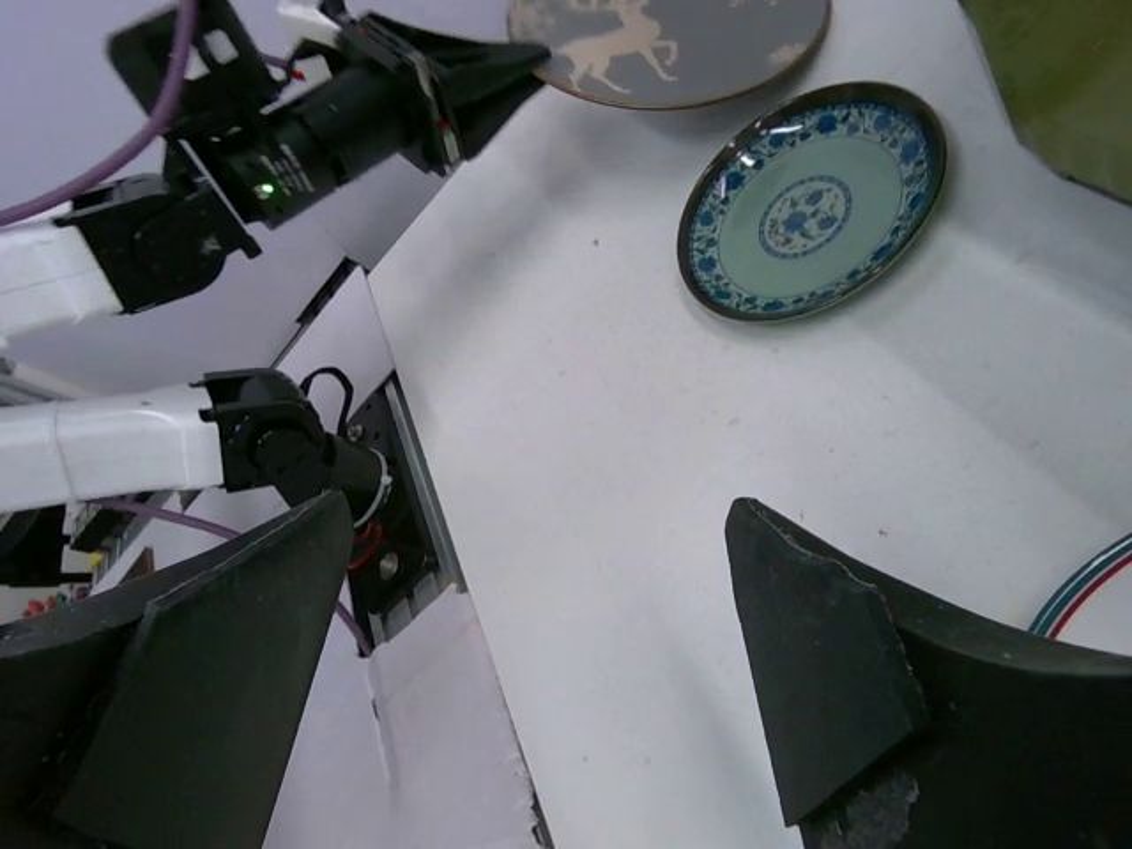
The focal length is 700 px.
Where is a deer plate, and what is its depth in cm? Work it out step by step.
Position in the image: (681, 39)
Endpoints: (552, 54), (810, 54)
Size in pixels = 810 - 552 = 258 px
True size ≈ 16.3 cm
Depth = focal length * true size / size in pixels = 700 * 16.3 / 258 = 44.2 cm
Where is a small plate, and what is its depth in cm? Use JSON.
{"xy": [812, 198], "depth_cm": 38.9}
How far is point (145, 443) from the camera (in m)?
0.423
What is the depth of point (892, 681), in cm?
7.6
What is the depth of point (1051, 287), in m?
0.293
